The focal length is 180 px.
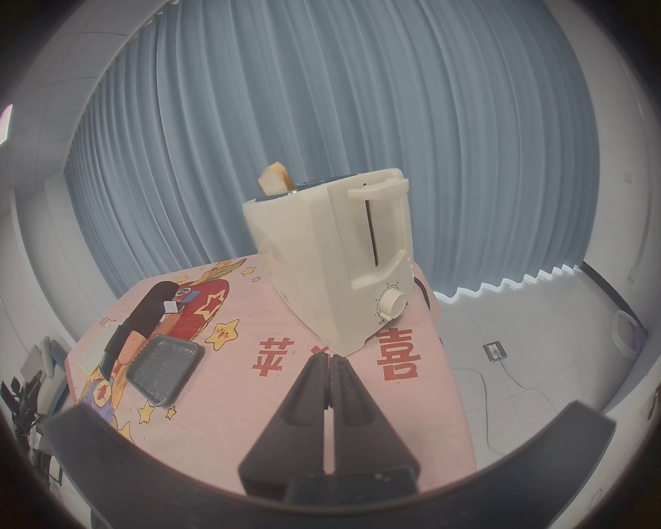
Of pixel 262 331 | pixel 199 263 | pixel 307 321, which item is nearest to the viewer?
pixel 307 321

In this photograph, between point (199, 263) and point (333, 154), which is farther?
point (199, 263)

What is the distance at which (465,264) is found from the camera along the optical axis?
1.007 m

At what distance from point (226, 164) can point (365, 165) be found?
2.514 feet

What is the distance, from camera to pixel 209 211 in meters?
0.992

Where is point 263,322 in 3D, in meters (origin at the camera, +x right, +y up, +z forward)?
(-0.099, -0.088, 0.251)

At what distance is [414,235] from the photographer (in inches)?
38.53

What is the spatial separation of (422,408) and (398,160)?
97.1 cm

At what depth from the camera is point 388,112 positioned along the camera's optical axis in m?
0.668

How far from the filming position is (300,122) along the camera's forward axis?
0.722 meters

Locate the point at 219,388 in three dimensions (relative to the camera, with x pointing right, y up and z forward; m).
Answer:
(-0.132, -0.149, 0.165)

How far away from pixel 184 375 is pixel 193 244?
124.1cm

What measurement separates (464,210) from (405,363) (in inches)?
40.90

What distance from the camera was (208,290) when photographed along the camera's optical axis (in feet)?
1.255

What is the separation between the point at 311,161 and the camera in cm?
82.1

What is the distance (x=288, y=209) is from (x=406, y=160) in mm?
925

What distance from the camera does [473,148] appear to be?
0.674m

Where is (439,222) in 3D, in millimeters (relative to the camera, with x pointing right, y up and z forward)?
(627, 239, 917)

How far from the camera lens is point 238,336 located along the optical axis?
23.4cm

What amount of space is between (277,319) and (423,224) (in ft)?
3.180

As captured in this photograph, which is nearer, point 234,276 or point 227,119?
point 234,276

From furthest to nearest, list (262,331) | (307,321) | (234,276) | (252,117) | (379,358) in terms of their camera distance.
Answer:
(252,117) → (234,276) → (262,331) → (307,321) → (379,358)
